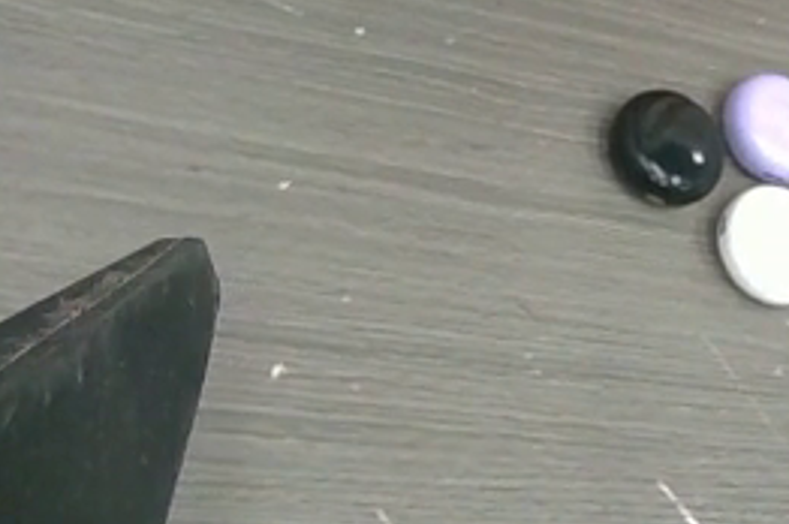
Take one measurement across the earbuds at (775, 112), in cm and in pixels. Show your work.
Actual size ≈ 4.9 cm
Edges: (775, 73), (775, 185)
Apparent size = 185 - 73 = 112 px
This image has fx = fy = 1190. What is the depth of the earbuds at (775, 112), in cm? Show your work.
Depth = focal length · actual size / apparent size = 1190 · 4.9 / 112 = 52.1 cm
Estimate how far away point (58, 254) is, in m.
0.363
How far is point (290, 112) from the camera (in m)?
0.420
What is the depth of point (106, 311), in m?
0.116
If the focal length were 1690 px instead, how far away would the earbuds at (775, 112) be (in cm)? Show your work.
Depth = focal length · actual size / apparent size = 1690 · 4.9 / 112 = 73.9 cm
